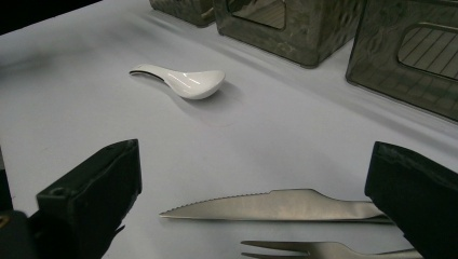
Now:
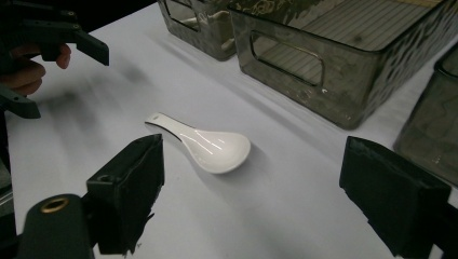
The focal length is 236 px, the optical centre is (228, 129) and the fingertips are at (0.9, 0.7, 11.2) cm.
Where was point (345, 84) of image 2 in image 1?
[303, 24]
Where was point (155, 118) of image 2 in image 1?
[139, 66]
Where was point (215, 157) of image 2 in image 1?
[192, 88]
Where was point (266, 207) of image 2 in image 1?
[238, 124]
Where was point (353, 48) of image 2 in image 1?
out of view
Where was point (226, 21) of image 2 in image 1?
out of view
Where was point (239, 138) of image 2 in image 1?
[217, 74]
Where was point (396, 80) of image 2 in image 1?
[348, 28]
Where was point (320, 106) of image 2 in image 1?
[285, 49]
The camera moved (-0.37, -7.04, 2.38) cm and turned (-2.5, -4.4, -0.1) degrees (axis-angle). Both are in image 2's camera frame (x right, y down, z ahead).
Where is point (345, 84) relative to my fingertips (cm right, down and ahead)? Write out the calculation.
In image 1: (303, 24)
Lens distortion: small
With the camera's turn undone = (303, 24) rotated by (2.5, 4.4, 0.1) degrees = (326, 8)
Disparity in y = 8 - 84 = -76 px
Pixels from centre = 8 - 129 = -121 px
Depth = (focal length · move down - pixels from centre · move ahead) / disparity = (236 · (-7.04) - (-121) · 2.38) / (-76) = (-1661.44 - (-287.98)) / (-76) = -1373.46 / (-76) = 18.1 cm
Right of the camera = (x - centre x) · depth / focal length = (345 - 228) · 18.1 / 236 = 9.0 cm
Down from the camera = (y - centre y) · depth / focal length = (84 - 129) · 18.1 / 236 = -3.5 cm
From the fingertips = (right, down, depth) - fingertips = (9.0, -3.5, 18.1) - (0.9, 0.7, 11.2) = (8.1, -4.2, 6.9) cm
Between the fingers? no
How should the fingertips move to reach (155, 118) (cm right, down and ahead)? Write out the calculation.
In image 1: (139, 66)
Lens distortion: small
With the camera's turn undone = (139, 66) rotated by (2.5, 4.4, 0.1) degrees = (158, 56)
Disparity in y = 56 - 118 = -62 px
Pixels from centre = 56 - 129 = -73 px
Depth = (focal length · move down - pixels from centre · move ahead) / disparity = (236 · (-7.04) - (-73) · 2.38) / (-62) = (-1661.44 - (-173.74)) / (-62) = -1487.7 / (-62) = 24.0 cm
Right of the camera = (x - centre x) · depth / focal length = (155 - 228) · 24.0 / 236 = -7.4 cm
Down from the camera = (y - centre y) · depth / focal length = (118 - 129) · 24.0 / 236 = -1.1 cm
From the fingertips = (right, down, depth) - fingertips = (-7.4, -1.1, 24.0) - (0.9, 0.7, 11.2) = (-8.3, -1.8, 12.8) cm
Between the fingers? no
